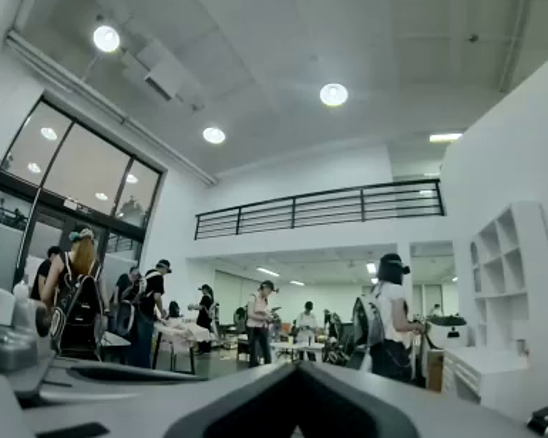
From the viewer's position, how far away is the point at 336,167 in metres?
4.894

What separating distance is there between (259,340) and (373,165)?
4.204 metres

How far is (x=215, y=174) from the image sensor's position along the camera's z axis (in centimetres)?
664.0

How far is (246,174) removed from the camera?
6.197 metres

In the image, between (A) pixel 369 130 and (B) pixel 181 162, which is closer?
(A) pixel 369 130

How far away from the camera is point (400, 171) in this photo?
4.290 metres

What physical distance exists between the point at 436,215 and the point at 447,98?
8.783 ft

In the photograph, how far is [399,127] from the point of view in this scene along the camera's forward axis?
433.4 cm

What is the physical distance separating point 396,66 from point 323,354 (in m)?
5.204

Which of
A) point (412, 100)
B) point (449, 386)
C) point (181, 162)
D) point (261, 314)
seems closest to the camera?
point (449, 386)

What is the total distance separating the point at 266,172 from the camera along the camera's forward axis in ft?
19.171

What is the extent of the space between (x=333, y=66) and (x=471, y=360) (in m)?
4.816

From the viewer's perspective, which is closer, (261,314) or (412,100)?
(261,314)

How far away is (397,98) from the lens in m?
3.857

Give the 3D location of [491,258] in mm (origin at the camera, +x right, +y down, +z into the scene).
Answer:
(1956, 284, 1336)

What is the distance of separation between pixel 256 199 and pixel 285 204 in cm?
87.1

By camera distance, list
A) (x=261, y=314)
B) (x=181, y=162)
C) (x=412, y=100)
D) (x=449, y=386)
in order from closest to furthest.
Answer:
(x=449, y=386) → (x=261, y=314) → (x=412, y=100) → (x=181, y=162)

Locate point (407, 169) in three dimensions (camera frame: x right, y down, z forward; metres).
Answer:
(2.939, -1.183, 4.234)

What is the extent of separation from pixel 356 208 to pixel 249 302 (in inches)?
108.51

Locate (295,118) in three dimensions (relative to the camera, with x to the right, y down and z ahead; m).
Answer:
(0.453, -2.328, 4.796)

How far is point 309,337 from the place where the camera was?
369.9 cm

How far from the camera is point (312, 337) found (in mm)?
3703

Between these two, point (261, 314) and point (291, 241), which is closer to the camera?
point (261, 314)
